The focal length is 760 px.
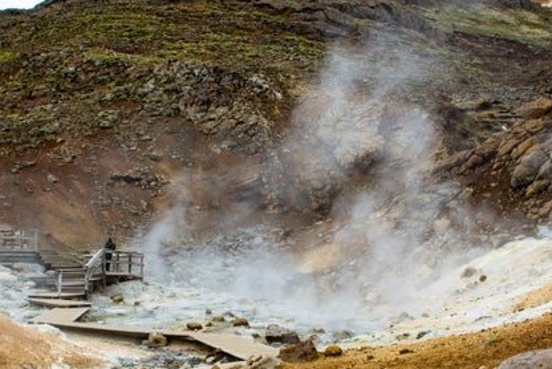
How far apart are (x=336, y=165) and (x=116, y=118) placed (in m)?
10.9

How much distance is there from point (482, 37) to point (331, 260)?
113 ft

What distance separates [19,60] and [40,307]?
27.2 meters

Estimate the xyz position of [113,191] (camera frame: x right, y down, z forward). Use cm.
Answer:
(-676, 31, 3117)

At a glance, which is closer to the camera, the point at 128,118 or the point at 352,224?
the point at 352,224

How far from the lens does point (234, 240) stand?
28.5 metres

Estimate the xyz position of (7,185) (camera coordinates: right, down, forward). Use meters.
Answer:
(-10.77, 0.02, 29.89)

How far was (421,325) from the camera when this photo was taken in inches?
600

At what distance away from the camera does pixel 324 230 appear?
89.4 ft

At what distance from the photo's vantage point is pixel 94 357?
1532cm

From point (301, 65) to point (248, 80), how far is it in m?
4.03

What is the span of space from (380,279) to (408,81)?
18923 millimetres

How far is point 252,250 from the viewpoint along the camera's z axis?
90.1 feet

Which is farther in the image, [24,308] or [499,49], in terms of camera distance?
[499,49]

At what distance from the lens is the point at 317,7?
49382 mm

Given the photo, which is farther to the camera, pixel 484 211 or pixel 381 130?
pixel 381 130

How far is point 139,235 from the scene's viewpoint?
2896 centimetres

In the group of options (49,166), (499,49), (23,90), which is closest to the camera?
(49,166)

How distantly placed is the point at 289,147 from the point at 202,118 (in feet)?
15.7

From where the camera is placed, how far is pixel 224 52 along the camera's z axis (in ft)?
136

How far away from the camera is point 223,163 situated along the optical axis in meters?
33.1

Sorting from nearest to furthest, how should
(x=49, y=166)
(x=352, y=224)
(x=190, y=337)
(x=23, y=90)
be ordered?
(x=190, y=337)
(x=352, y=224)
(x=49, y=166)
(x=23, y=90)

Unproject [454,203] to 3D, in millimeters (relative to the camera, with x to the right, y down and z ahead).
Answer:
(5408, 610, 23308)
